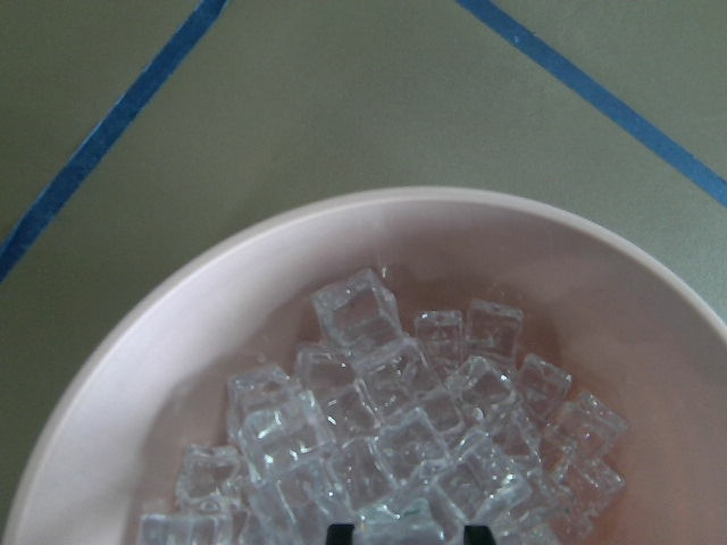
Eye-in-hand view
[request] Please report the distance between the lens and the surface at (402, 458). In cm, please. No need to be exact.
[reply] 17cm.
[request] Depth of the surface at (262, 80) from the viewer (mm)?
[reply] 227mm.
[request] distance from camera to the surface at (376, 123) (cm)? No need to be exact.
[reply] 23cm.
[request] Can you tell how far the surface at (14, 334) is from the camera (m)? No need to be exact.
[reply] 0.21m.
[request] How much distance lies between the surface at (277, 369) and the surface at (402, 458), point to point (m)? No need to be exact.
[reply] 0.05m.
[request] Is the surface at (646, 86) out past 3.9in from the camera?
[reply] Yep.
